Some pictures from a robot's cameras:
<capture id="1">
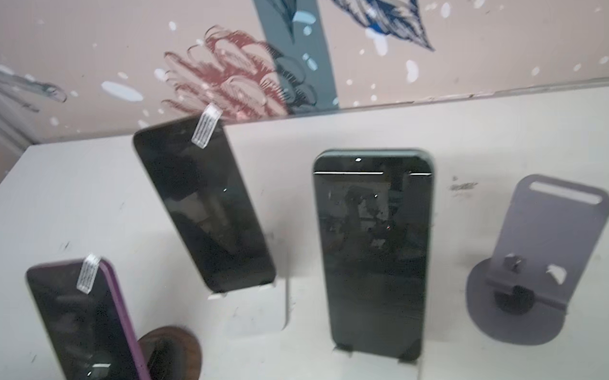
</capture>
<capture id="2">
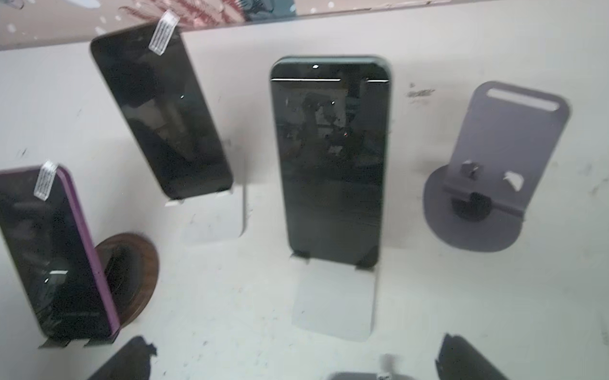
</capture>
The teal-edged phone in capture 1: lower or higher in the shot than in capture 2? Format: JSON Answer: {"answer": "lower"}
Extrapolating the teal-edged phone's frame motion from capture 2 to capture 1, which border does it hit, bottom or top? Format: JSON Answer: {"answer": "bottom"}
